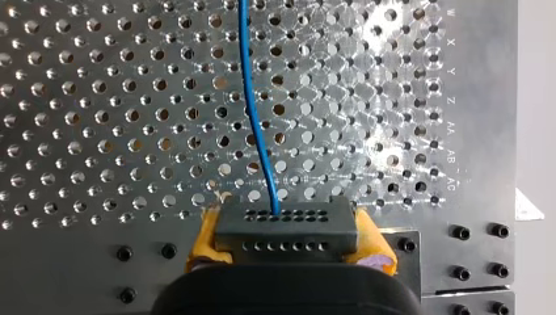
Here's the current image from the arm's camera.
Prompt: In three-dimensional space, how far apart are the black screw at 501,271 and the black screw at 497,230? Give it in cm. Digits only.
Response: 3.1

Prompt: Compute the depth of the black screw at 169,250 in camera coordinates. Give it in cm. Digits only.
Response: 27.9

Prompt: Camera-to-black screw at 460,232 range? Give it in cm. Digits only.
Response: 28.7

